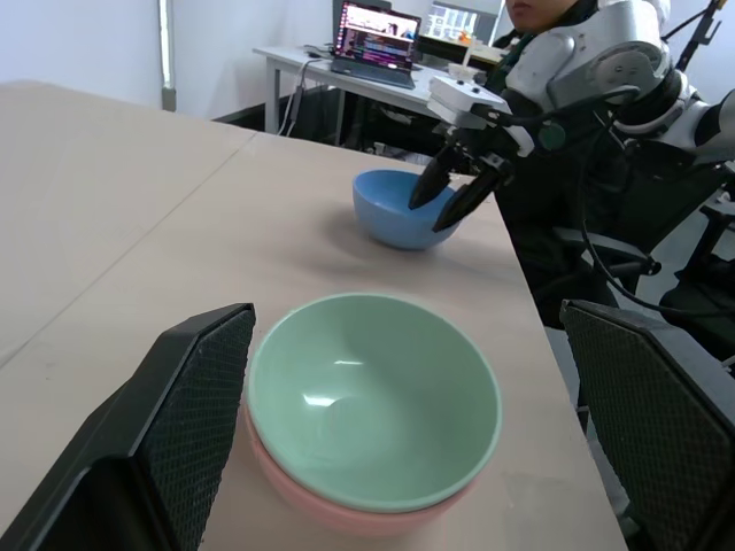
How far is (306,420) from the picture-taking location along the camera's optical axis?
0.27 m

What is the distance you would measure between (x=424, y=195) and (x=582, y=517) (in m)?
0.32

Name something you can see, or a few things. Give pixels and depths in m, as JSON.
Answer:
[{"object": "laptop", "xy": [378, 30], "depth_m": 1.427}, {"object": "blue bowl", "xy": [397, 214], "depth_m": 0.465}, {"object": "pink bowl", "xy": [345, 506], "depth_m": 0.181}]

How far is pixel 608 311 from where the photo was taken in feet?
0.30

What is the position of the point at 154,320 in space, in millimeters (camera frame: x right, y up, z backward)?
(-160, -32, -339)

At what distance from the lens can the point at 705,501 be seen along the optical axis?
0.06 metres

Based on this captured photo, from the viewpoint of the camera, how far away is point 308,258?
0.45m

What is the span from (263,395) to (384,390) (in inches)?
3.50

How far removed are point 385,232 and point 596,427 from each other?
1.315 ft

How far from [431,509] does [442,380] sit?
99 mm

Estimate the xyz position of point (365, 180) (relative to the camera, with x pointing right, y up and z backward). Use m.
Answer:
(-0.002, 0.112, -0.523)

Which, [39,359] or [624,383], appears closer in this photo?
[624,383]

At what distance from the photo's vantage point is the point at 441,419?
26.7 cm

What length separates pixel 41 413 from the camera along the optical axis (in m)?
0.26

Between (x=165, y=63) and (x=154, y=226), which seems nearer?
(x=154, y=226)

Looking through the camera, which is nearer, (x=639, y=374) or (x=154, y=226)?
(x=639, y=374)

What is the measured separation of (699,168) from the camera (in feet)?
1.37

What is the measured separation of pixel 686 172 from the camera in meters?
0.43
